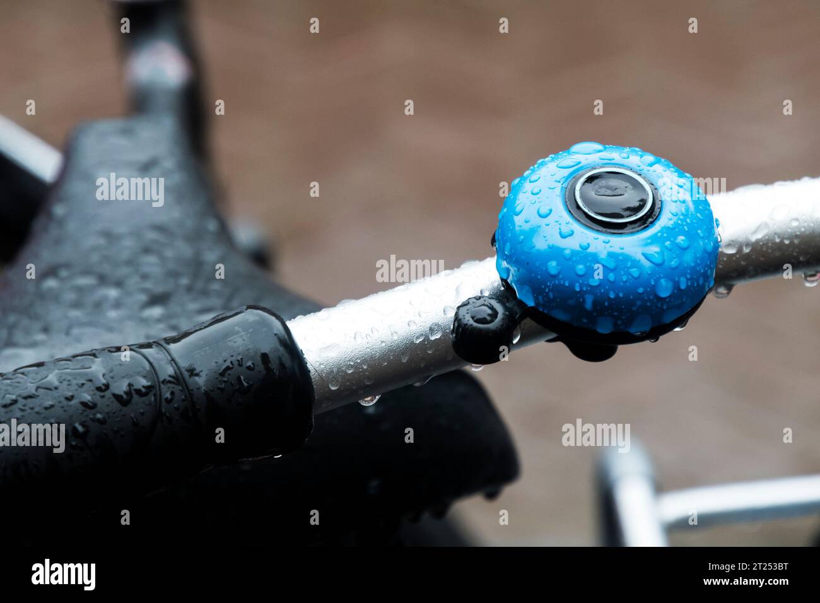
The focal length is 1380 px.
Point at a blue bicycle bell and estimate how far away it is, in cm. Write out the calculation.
Position in the image: (606, 247)
Edges: (497, 229), (716, 263)
Span in the image = √((716 − 497)² + (263 − 229)²) = 222 px
True span ≈ 5.3 cm
Distance from the camera = focal length × true span / span in the image = 1380 × 5.3 / 222 = 32.9 cm
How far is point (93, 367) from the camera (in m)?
0.321
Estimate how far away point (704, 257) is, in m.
0.334
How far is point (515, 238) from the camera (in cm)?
33.3
